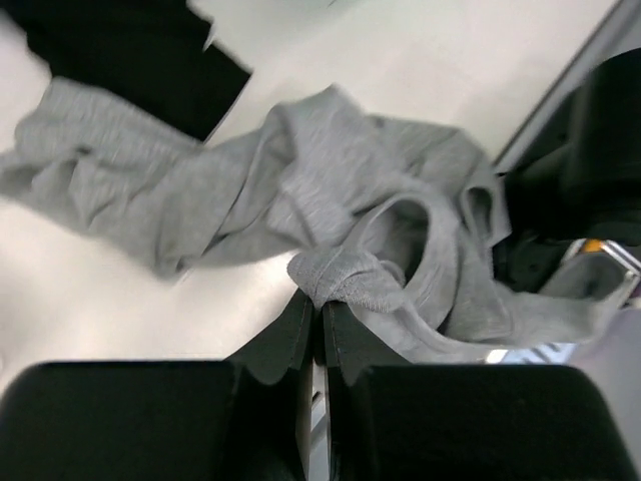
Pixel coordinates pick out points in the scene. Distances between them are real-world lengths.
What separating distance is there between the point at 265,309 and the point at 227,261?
1.74 inches

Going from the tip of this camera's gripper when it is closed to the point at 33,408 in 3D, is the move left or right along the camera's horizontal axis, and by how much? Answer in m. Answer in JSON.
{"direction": "left", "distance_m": 0.022}

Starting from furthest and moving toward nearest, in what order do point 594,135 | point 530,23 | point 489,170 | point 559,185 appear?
point 530,23 > point 489,170 > point 559,185 > point 594,135

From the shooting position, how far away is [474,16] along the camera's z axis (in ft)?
1.069

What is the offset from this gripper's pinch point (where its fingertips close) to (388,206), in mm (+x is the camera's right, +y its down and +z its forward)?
(42, -42, 94)

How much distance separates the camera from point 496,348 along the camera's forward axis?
0.800ft

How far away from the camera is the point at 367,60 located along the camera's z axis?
31.4 cm

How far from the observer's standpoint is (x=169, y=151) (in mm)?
266

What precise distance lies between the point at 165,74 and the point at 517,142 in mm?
272

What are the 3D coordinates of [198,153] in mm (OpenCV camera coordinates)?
(-80, -60, 251)

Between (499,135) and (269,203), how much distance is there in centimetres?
19.4

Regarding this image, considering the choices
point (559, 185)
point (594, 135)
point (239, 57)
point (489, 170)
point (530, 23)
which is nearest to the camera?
point (594, 135)

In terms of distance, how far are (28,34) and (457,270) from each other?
338 millimetres

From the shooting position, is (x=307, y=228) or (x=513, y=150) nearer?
(x=307, y=228)

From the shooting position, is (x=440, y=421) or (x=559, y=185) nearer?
(x=440, y=421)

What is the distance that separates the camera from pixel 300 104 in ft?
0.797

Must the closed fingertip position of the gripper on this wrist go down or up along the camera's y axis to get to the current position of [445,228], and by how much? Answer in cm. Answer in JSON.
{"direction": "up", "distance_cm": 2.8}

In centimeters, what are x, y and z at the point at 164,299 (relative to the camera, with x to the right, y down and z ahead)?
(-11.3, 3.7, 27.9)

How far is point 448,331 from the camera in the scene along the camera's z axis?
25.5 cm

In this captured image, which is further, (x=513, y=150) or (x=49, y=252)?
(x=513, y=150)

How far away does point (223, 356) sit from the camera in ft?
0.909

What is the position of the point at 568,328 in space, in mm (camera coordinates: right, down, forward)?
(157, 52, 248)

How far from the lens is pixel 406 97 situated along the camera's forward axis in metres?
0.312

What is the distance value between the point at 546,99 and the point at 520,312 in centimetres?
18.8

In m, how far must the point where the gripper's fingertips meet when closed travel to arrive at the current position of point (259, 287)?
0.143

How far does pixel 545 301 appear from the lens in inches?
9.96

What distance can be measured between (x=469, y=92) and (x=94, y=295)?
32.5cm
